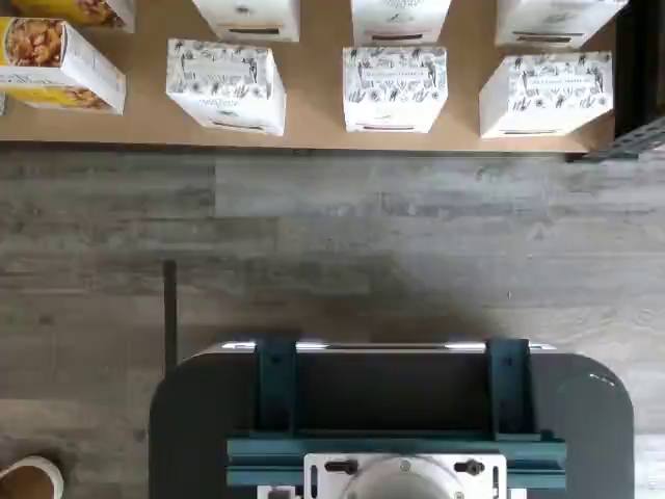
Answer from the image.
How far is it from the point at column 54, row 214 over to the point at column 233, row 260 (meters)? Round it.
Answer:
About 0.29 meters apart.
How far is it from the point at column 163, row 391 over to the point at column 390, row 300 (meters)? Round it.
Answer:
About 0.43 meters apart.
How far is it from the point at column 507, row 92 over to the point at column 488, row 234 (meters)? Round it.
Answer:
About 0.29 meters apart.
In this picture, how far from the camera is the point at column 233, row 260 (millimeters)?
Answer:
994 millimeters from the camera.
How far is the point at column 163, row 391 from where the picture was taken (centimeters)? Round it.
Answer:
About 66 centimeters from the camera.
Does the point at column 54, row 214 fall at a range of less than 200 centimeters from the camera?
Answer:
Yes
